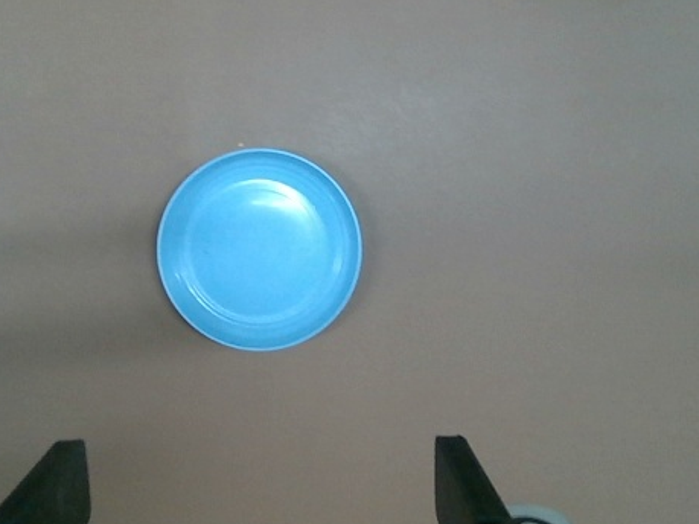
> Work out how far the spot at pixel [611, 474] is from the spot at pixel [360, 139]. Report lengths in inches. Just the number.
18.1
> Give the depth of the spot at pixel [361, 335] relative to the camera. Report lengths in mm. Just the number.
615
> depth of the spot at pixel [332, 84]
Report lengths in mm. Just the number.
574
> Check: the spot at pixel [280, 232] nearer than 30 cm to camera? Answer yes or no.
No
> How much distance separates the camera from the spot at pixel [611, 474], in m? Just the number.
0.679
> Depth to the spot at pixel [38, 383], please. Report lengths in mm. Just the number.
575
